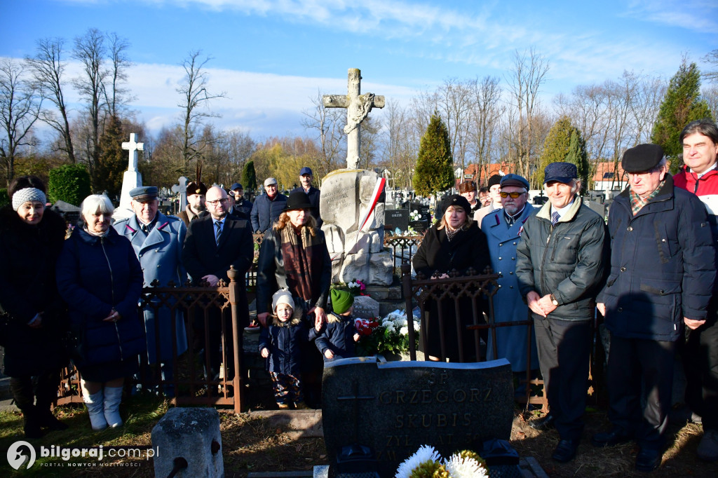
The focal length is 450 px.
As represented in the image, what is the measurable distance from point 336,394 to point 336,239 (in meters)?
4.44

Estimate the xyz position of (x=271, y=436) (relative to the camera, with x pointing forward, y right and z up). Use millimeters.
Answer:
(3373, -660, -1486)

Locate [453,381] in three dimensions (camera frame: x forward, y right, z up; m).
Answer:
(2.55, 0.53, -0.81)

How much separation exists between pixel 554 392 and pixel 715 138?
203 cm

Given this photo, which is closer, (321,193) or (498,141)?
(321,193)

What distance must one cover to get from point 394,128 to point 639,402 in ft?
113

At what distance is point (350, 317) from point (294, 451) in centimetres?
114

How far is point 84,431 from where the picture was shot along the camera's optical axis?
3420mm

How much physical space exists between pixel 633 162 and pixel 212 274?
3.48 meters

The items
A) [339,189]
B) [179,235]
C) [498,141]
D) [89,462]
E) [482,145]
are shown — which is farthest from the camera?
[498,141]

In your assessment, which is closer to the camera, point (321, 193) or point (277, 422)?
point (277, 422)

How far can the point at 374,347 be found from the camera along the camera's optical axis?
4.57m

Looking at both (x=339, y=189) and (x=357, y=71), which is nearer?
(x=339, y=189)

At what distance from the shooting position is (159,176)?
37.0 meters

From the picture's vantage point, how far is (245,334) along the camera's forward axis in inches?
184

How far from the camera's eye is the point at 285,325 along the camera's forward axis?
3.68 m

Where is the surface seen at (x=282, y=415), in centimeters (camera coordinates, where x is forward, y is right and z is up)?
(351, -59, -138)

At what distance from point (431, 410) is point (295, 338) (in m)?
1.50

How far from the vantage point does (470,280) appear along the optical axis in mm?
3551

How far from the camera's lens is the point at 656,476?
112 inches

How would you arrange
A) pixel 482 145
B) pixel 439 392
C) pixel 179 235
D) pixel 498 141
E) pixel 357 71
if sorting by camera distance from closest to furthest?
pixel 439 392
pixel 179 235
pixel 357 71
pixel 482 145
pixel 498 141

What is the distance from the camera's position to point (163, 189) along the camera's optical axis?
4434 cm

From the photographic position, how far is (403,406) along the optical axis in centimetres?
253
